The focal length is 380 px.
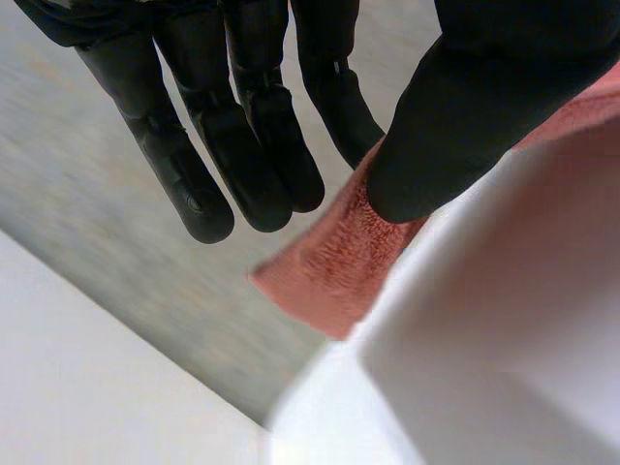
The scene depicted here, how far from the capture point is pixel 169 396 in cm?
50.5

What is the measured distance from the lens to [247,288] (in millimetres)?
597

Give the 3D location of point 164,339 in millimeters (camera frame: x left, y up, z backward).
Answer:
(228, -161, -588)

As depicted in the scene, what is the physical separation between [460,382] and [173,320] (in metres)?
0.434

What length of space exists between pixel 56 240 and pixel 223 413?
13.97 inches

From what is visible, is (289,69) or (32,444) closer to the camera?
(32,444)

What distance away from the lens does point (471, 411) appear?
283mm

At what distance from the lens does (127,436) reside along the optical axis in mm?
408

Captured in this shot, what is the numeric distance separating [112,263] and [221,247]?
16.4cm

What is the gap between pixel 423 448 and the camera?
297mm

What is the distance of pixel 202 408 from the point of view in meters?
0.527

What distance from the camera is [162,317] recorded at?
586mm

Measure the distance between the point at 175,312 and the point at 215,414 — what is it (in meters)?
0.162

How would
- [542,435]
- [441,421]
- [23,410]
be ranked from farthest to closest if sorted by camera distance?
[23,410] → [441,421] → [542,435]

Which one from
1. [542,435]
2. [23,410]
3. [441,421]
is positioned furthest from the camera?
[23,410]

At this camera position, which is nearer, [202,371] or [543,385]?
[543,385]

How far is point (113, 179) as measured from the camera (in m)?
0.564

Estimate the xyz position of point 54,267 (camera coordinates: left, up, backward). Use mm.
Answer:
(382, -48, -562)

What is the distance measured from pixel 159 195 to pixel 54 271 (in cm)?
19.2

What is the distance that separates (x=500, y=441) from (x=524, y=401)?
3.1 centimetres

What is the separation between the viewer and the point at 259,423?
0.605 m

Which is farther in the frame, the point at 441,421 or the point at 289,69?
the point at 289,69

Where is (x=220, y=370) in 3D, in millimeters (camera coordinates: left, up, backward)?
(144, -214, -601)
